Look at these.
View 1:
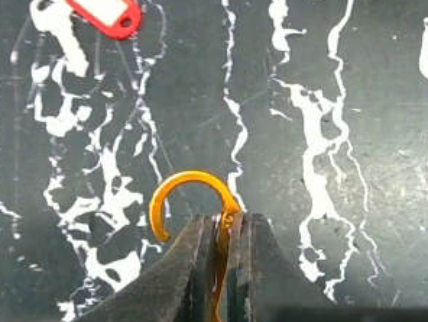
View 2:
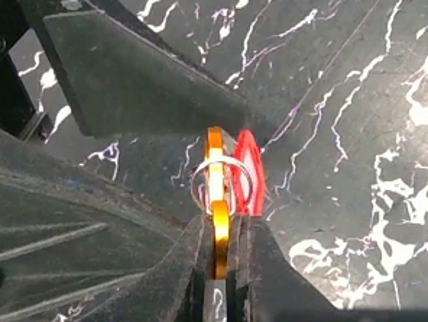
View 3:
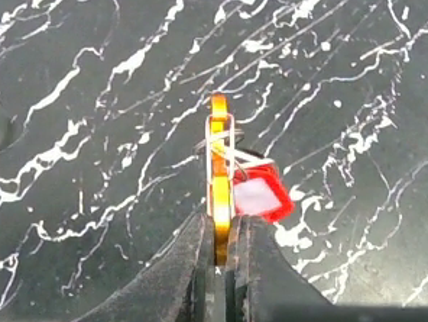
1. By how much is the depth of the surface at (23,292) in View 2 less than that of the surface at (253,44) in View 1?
9.1 cm
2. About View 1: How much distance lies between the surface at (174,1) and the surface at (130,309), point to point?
Approximately 22.6 cm
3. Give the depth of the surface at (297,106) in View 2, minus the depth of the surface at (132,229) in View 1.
7.6 cm
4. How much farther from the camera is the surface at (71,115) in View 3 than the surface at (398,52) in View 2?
13.1 cm
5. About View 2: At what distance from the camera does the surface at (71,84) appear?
Approximately 23.0 cm
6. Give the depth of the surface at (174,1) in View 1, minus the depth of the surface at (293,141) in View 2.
-6.3 cm
